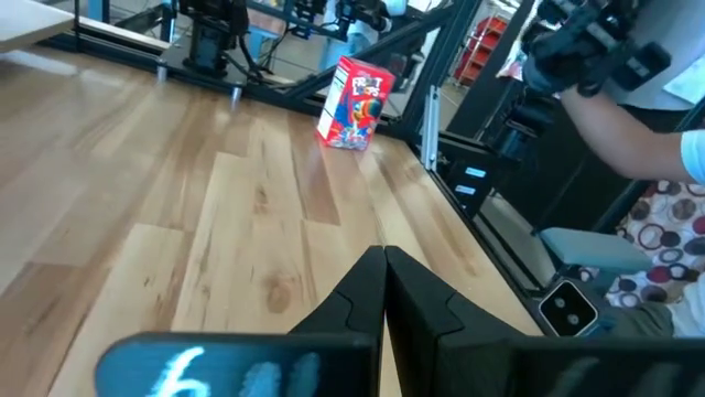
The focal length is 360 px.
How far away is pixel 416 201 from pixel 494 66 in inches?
125.48

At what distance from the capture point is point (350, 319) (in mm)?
62

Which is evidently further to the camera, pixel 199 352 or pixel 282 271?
pixel 282 271

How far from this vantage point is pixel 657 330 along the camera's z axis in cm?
62.8

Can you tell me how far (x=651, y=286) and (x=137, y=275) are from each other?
2.069 metres

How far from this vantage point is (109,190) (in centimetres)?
28.8

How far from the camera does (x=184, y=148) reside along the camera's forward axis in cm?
38.2

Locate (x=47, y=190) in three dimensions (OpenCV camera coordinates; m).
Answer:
(-0.231, -0.008, 0.265)

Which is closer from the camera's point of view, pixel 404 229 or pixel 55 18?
pixel 404 229

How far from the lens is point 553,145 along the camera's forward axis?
243.8 cm

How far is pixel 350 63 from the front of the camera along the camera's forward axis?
0.470 metres

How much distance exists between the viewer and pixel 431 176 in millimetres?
570

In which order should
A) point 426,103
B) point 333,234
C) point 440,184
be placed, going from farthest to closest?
point 426,103 > point 440,184 > point 333,234

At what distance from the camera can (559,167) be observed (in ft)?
7.904

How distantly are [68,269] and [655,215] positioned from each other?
2.167 metres

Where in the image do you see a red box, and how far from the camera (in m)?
[357,104], 0.498 m

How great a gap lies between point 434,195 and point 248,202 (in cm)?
27.4

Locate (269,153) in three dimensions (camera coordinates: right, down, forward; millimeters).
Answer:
(-106, -59, 441)
